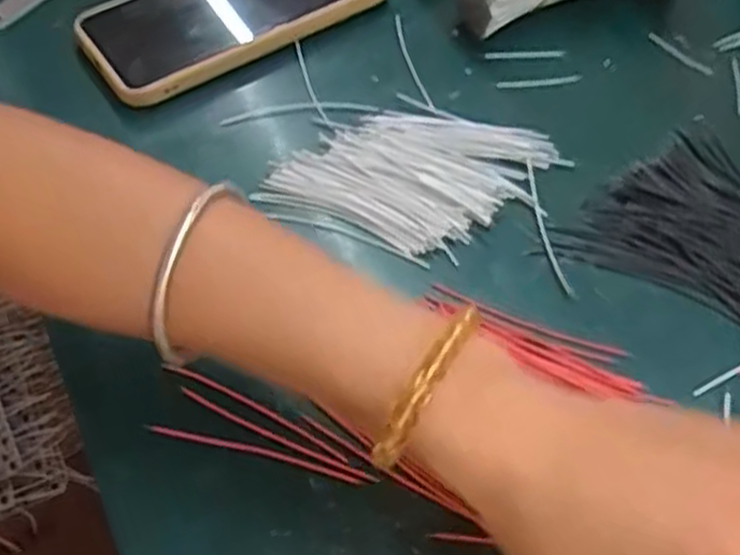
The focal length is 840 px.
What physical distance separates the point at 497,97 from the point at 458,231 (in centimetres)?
9.7

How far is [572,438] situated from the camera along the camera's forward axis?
0.26 meters

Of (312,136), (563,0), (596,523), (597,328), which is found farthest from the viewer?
(563,0)

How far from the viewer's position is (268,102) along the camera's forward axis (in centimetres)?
43.1

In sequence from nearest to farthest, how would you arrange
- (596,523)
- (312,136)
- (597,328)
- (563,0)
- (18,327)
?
(596,523), (597,328), (312,136), (563,0), (18,327)

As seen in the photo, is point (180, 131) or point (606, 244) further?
point (180, 131)

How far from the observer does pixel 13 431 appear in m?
0.61

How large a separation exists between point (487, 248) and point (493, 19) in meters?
0.14

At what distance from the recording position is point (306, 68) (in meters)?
0.45

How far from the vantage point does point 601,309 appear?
36.2cm

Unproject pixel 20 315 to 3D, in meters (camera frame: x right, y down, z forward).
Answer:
(-0.294, 0.032, 0.683)

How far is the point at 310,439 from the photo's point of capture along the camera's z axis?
31.9 cm

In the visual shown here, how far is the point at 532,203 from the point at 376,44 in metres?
0.13

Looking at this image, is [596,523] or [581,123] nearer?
[596,523]

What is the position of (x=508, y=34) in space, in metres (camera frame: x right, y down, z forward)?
(0.073, -0.130, 0.453)

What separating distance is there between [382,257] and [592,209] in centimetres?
9.8

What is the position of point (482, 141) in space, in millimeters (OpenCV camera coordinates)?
(54, -66, 411)

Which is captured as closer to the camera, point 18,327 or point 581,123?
point 581,123

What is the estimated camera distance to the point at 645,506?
23.8 cm

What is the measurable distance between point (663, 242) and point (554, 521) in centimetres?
17.4

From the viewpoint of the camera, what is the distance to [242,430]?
12.62 inches

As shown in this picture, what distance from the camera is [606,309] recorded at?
1.189 ft

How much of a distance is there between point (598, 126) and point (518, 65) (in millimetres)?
56
